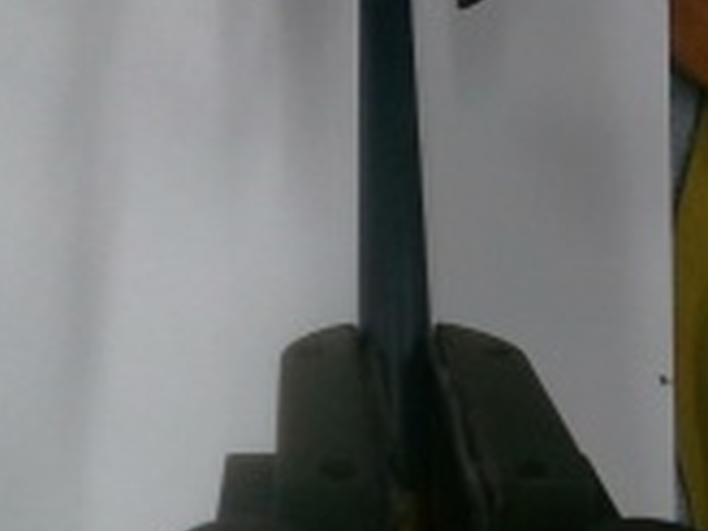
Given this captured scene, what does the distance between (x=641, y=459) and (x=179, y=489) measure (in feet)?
0.303

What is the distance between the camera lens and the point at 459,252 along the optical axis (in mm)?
192

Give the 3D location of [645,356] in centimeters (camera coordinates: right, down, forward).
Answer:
(5.9, 1.9, 19.4)

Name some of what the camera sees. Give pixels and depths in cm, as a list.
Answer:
- thin dark rod [386, 131]: 9.8 cm

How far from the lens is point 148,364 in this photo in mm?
175

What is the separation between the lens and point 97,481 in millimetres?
168

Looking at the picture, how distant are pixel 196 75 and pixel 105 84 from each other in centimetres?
1.8

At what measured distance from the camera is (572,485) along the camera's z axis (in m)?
0.075

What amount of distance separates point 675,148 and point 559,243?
0.105 metres

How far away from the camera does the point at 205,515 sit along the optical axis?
0.170 metres

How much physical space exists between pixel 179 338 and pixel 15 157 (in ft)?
0.154

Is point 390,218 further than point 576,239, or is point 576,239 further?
point 576,239

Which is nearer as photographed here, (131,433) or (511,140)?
(131,433)

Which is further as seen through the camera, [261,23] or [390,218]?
[261,23]

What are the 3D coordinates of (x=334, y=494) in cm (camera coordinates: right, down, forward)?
(-0.2, 1.9, 7.5)

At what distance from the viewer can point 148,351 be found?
175mm

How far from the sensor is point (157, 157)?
0.605 ft

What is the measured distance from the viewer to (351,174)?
0.191 metres
